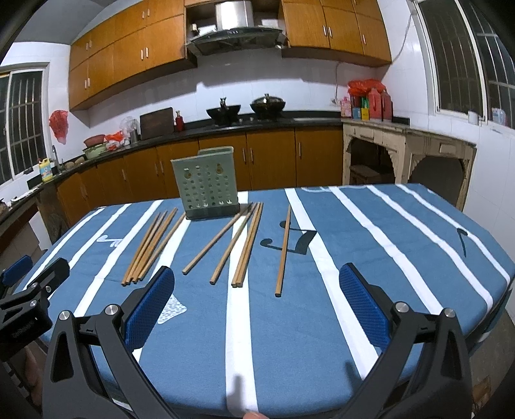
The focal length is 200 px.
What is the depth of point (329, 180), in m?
1.657
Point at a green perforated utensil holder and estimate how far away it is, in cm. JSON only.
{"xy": [206, 184], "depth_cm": 42.1}
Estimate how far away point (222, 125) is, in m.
1.587
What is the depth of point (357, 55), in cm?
133.9
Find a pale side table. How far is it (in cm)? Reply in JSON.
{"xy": [402, 145], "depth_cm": 72.7}
